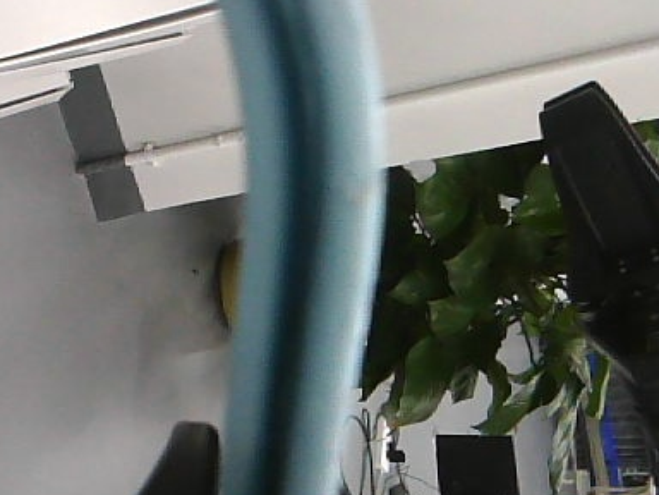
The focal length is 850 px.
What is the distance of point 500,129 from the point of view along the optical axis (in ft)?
4.391

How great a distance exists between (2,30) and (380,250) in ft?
4.216

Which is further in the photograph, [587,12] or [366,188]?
[587,12]

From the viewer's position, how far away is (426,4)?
1282mm

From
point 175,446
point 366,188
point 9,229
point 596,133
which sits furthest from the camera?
point 9,229

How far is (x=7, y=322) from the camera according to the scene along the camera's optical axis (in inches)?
55.60

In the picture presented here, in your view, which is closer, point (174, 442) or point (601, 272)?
point (174, 442)

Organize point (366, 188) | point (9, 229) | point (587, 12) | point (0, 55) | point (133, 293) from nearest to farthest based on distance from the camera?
point (366, 188) < point (0, 55) < point (587, 12) < point (9, 229) < point (133, 293)

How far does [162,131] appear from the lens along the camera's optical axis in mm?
1529

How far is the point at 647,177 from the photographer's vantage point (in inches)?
13.76

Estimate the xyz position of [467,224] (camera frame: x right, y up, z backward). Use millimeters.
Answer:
(259, 43, -1639)

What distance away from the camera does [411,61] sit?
52.18 inches

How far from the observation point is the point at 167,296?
1879 millimetres

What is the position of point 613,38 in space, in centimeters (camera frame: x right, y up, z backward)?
(39.5, 29.3, -125.0)

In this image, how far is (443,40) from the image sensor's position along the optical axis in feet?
4.269

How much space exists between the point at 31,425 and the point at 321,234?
1.494m

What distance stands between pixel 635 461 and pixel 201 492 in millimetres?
329

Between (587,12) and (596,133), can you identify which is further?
(587,12)

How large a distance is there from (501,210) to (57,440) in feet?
3.043

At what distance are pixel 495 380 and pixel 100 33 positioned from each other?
1343 millimetres

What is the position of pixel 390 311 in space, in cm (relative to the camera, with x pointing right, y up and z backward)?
(12.3, -13.3, -175.0)

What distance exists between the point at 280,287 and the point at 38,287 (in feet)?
4.960

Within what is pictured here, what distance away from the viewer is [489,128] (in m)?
1.340
